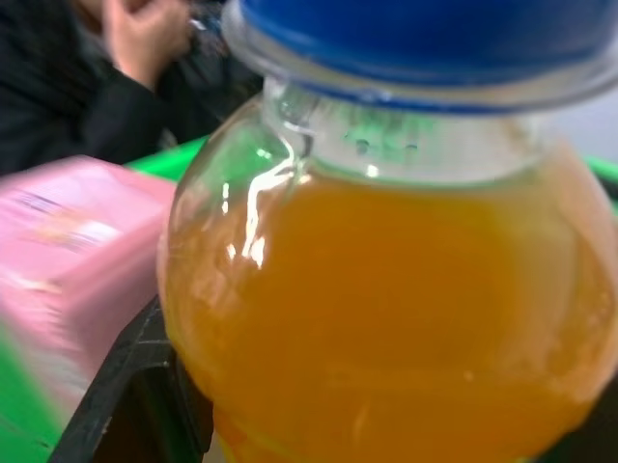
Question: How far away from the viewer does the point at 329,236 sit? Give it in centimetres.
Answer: 6.3 cm

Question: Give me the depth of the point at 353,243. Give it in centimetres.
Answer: 6.2 cm

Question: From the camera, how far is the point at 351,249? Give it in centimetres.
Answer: 6.1 cm

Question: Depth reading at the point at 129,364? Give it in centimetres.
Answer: 6.4 cm

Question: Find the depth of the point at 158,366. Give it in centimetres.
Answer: 6.4 cm

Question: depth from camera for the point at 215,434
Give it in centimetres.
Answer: 6.4 cm

